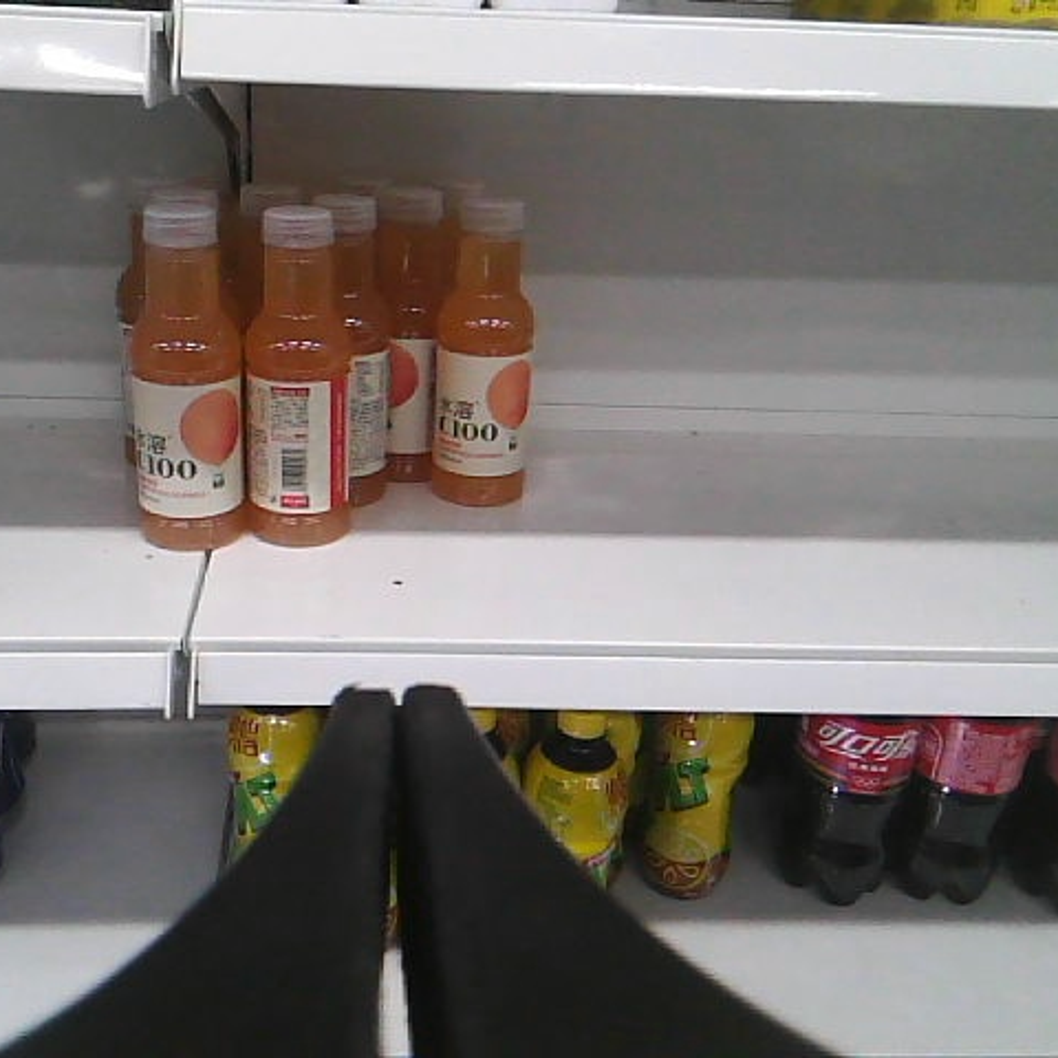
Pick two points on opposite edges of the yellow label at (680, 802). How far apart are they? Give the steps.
Physical size ≈ 5.7 cm
Endpoints: (650, 800), (731, 807)
Size in the image = √((731 − 650)² + (807 − 800)²) = 81 px
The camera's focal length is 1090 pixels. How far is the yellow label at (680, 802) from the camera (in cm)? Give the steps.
Depth = focal length × physical size ÷ size in the image = 1090 × 5.7 ÷ 81 = 76.7 cm
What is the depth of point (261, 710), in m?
0.713
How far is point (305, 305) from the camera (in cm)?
61.9
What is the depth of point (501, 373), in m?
0.694
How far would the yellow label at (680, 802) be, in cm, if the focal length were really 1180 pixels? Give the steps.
Depth = focal length × physical size ÷ size in the image = 1180 × 5.7 ÷ 81 = 83.0 cm
